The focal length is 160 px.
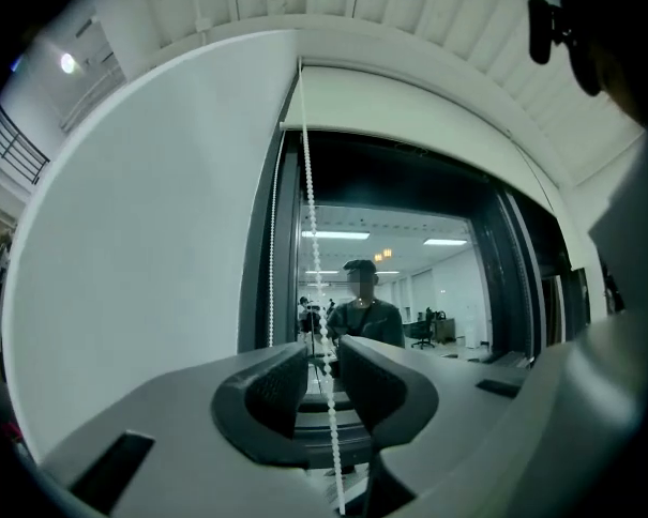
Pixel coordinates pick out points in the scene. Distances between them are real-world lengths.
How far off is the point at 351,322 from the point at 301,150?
891 millimetres

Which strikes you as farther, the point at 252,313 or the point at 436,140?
the point at 436,140

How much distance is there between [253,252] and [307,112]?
0.40 m

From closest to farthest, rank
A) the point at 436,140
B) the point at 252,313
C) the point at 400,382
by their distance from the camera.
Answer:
the point at 400,382 < the point at 252,313 < the point at 436,140

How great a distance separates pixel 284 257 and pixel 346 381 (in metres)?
0.23

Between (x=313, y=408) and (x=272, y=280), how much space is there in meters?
0.32

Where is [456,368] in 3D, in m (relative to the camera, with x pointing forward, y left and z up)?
(0.051, -0.059, -0.048)

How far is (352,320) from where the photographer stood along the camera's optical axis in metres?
0.92

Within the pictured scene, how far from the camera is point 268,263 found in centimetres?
27.9

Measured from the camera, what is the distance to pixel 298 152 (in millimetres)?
370

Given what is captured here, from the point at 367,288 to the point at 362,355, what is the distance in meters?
0.89

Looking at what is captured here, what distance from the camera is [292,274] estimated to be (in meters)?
0.29

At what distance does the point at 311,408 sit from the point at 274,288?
0.999 ft

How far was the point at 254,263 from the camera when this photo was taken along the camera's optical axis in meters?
0.24

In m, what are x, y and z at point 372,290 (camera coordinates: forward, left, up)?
(0.936, -0.289, -0.189)

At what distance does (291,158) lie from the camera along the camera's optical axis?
360 mm

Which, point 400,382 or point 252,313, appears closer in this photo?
point 400,382

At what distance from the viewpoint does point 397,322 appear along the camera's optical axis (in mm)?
825

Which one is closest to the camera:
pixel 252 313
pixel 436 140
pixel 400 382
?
pixel 400 382

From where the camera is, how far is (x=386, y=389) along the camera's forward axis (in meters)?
0.06

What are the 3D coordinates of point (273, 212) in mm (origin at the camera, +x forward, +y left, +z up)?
(309, 100, 94)

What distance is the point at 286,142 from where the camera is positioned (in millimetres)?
369
